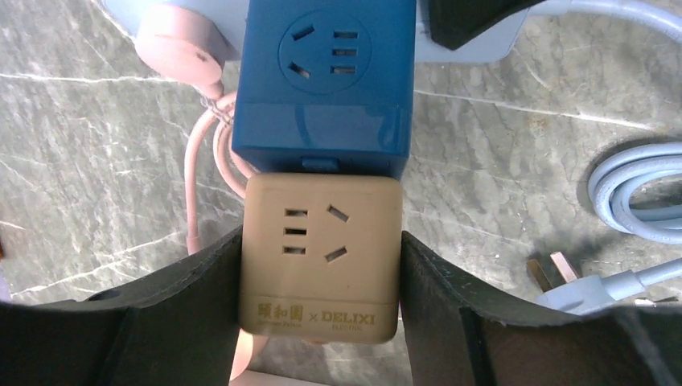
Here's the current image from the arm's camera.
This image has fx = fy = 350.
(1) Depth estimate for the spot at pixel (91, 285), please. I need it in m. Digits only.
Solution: 0.339
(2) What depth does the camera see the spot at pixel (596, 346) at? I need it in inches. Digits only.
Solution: 1.5
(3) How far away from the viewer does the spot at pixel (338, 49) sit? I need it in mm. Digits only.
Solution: 114
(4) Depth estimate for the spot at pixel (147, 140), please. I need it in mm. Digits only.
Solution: 278
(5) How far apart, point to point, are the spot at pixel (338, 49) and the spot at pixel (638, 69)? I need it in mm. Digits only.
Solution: 164
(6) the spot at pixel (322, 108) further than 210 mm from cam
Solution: No.
